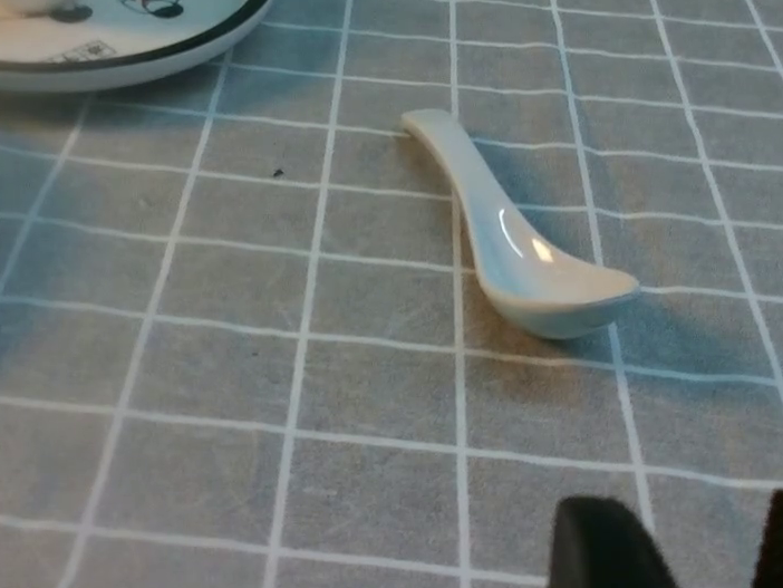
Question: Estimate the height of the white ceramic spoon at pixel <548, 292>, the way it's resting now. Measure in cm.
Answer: about 2.8 centimeters

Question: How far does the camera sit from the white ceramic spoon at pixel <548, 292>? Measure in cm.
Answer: about 31.3 centimeters

